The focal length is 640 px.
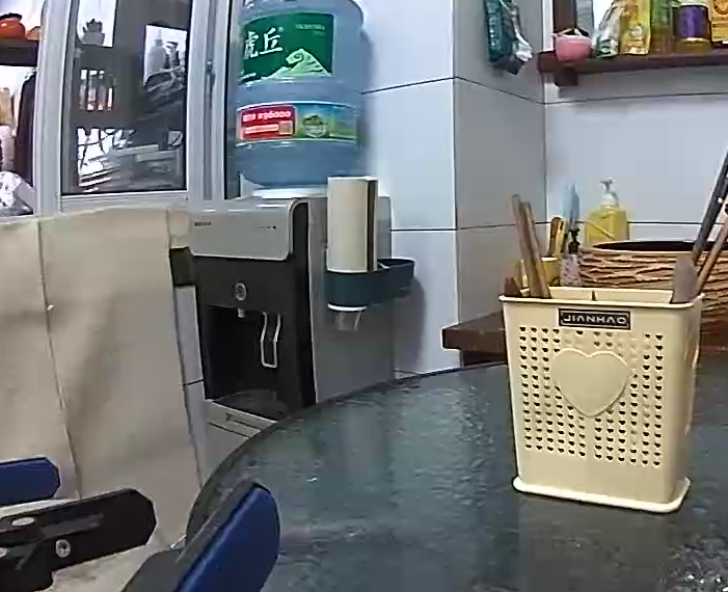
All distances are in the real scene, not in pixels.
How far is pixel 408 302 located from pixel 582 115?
2.049ft

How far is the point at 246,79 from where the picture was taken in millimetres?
1214

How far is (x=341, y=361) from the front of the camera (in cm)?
123.4

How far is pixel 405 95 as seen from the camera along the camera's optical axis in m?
1.273

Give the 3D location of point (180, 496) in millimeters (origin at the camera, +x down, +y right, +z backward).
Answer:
(431, -425, -1330)

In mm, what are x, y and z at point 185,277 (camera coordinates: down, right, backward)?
(-38, -387, -1339)

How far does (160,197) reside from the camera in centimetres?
133.8

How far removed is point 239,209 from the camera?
1.204m

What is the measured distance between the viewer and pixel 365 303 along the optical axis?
114.5 cm

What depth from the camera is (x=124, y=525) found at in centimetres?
18.5

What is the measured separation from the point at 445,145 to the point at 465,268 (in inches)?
9.73

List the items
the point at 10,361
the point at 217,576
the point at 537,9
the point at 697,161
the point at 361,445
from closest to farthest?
the point at 217,576 < the point at 361,445 < the point at 10,361 < the point at 697,161 < the point at 537,9

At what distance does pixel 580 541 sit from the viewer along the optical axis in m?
0.391

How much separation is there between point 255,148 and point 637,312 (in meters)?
0.963

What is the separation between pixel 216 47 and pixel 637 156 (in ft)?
3.331

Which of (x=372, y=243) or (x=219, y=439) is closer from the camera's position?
(x=372, y=243)

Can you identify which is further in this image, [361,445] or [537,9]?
[537,9]

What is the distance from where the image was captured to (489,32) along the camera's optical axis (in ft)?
4.124

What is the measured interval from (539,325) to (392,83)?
3.176 ft

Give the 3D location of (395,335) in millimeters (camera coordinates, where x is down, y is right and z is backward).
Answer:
(84, 66, -1362)

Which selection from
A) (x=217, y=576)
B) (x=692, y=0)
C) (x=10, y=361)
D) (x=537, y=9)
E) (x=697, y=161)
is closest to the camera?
(x=217, y=576)

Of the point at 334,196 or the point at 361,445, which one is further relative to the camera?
the point at 334,196

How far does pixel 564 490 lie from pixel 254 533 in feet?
1.309
